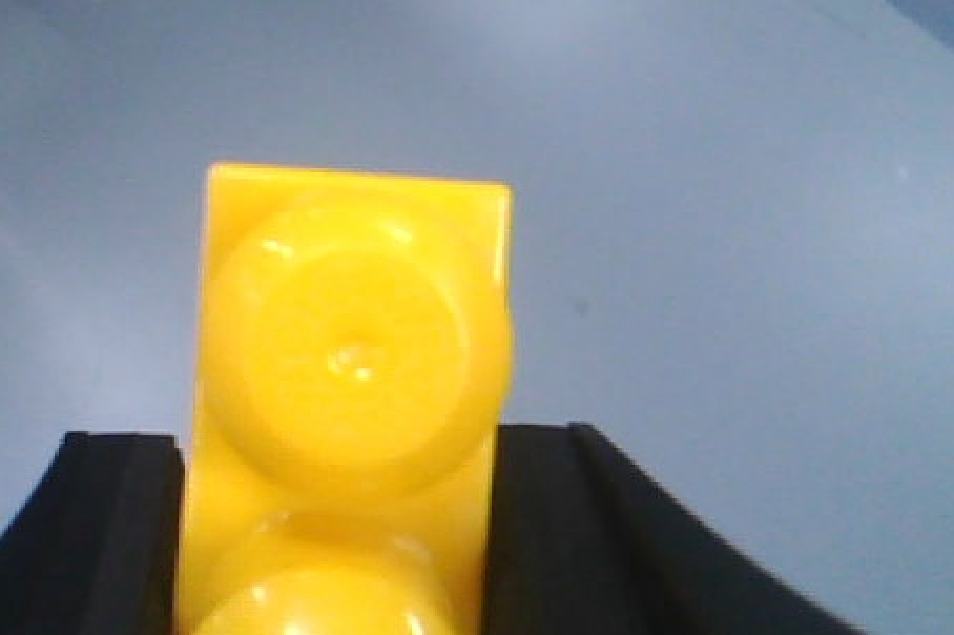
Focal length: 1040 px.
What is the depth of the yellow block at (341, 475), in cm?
10.9
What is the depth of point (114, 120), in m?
1.208
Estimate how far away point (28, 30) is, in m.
1.246
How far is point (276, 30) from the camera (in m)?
1.276
